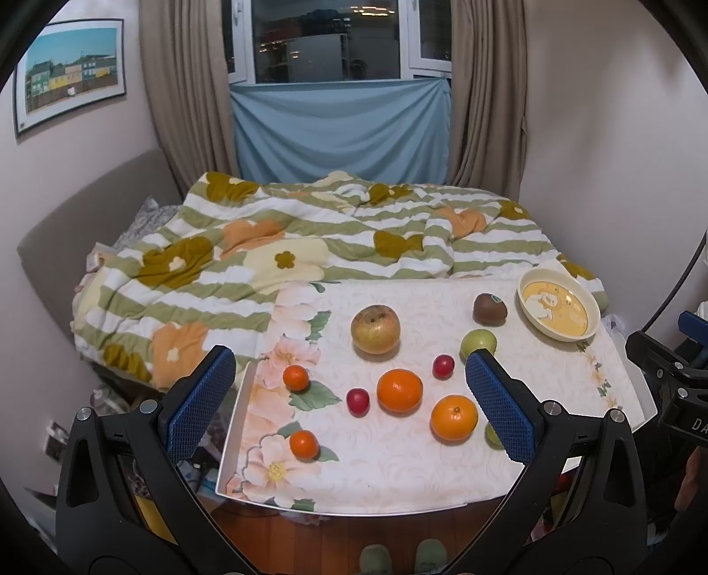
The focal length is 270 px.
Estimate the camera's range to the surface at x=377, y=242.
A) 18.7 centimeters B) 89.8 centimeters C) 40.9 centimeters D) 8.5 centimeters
B) 89.8 centimeters
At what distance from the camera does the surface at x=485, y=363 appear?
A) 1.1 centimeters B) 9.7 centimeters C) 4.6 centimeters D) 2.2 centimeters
B) 9.7 centimeters
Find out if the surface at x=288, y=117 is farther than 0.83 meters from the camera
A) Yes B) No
A) Yes
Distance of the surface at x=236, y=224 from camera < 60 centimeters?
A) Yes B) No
B) No
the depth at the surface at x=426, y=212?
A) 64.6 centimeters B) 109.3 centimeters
B) 109.3 centimeters
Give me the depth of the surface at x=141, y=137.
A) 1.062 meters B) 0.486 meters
A) 1.062 meters
